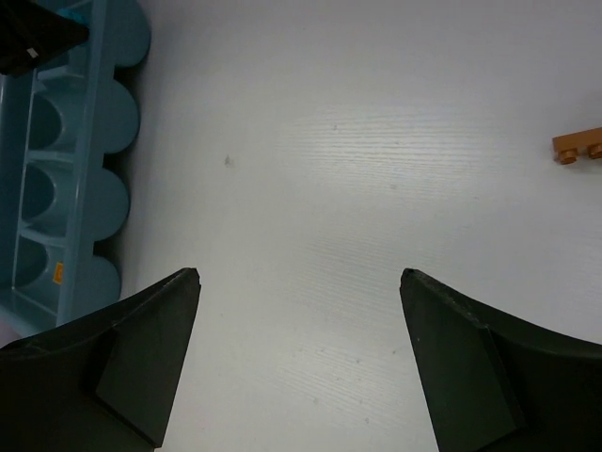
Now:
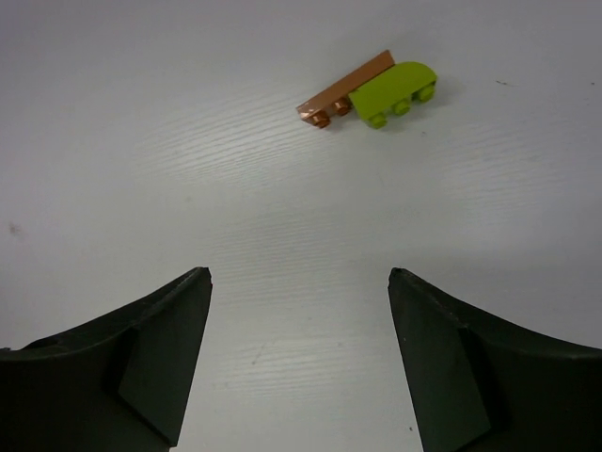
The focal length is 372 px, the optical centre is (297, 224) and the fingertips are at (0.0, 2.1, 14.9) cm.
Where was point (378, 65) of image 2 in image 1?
out of view
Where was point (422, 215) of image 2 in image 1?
out of view
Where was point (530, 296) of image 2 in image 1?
out of view
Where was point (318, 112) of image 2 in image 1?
[574, 148]
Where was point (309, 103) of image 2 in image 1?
[570, 137]
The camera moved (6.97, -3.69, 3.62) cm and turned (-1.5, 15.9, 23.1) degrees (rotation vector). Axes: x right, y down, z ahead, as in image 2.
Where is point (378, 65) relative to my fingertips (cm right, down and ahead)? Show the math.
Same point in image 1: out of view, so can't triangulate
Depth by eye ≈ 21.2 cm
Right of the camera = (x - centre x) * depth / focal length = (378 - 297) * 21.2 / 372 = 4.6 cm
Down from the camera = (y - centre y) * depth / focal length = (65 - 224) * 21.2 / 372 = -9.1 cm
Offset = (right, down, depth) - fingertips = (4.6, -9.1, 21.2) - (0.0, 2.1, 14.9) = (4.6, -11.2, 6.3) cm
Between the fingers? no
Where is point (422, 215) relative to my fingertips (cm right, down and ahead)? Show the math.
Same point in image 1: out of view, so can't triangulate
Depth by eye ≈ 24.5 cm
Right of the camera = (x - centre x) * depth / focal length = (422 - 297) * 24.5 / 372 = 8.2 cm
Down from the camera = (y - centre y) * depth / focal length = (215 - 224) * 24.5 / 372 = -0.6 cm
Offset = (right, down, depth) - fingertips = (8.2, -0.6, 24.5) - (0.0, 2.1, 14.9) = (8.2, -2.7, 9.6) cm
Between the fingers? no
